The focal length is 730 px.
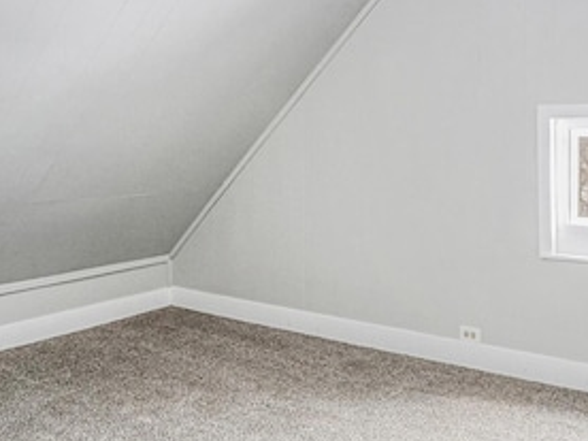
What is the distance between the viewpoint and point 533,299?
3.25m

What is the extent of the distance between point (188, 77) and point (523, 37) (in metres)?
1.57

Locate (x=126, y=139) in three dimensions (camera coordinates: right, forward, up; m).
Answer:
(-0.78, 3.71, 0.40)

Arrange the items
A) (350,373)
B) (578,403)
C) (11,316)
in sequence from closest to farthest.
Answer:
1. (578,403)
2. (350,373)
3. (11,316)

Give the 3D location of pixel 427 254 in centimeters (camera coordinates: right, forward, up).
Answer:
(67, 364, -17)

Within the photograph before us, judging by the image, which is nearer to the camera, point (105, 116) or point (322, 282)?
point (105, 116)

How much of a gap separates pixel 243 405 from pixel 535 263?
1.42m

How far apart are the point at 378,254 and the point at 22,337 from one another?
6.46ft

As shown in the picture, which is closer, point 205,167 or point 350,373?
point 350,373

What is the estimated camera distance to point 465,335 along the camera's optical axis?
139 inches

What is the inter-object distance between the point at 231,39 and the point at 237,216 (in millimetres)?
1374

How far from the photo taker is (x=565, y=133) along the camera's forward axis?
3135mm

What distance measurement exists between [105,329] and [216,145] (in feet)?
4.16

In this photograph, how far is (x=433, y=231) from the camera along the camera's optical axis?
11.8 ft

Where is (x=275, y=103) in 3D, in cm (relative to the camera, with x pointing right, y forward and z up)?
(-9, 413, 66)

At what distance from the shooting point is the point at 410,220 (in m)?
3.69

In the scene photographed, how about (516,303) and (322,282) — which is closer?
(516,303)

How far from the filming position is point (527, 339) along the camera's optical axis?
3292 millimetres

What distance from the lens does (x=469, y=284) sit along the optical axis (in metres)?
3.49

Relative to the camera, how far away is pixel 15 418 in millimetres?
3259

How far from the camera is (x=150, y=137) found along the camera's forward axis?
3.80 m

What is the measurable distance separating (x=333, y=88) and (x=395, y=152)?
536 millimetres

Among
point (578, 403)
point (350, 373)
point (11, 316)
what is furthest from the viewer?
point (11, 316)
